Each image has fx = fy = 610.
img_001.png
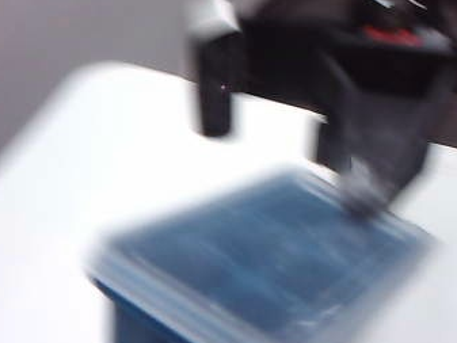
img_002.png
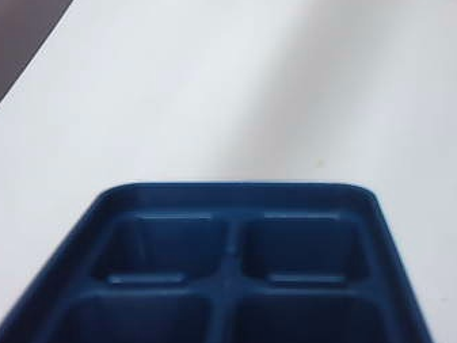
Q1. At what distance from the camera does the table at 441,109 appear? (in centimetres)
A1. Somewhere near 37.9 cm.

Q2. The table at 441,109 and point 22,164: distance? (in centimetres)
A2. Looks like 27.3 cm.

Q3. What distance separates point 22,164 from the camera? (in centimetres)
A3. I'd say 41.5 cm.

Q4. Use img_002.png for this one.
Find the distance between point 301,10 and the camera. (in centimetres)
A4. Around 44.7 cm.

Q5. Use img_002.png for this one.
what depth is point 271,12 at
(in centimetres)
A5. Somewhere near 45.0 cm.

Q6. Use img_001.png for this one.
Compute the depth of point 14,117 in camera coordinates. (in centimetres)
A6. Its depth is about 102.9 cm.

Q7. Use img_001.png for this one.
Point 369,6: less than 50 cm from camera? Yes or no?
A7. yes

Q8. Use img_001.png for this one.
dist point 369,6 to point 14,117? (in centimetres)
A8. Estimated: 87.1 cm.

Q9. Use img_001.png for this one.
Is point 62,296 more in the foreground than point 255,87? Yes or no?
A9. no

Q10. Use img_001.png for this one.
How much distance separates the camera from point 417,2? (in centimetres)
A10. It's 25.7 cm away.

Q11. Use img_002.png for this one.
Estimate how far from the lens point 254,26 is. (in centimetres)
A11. Close to 44.6 cm.

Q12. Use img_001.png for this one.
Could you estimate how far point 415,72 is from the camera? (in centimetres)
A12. I'd say 25.8 cm.

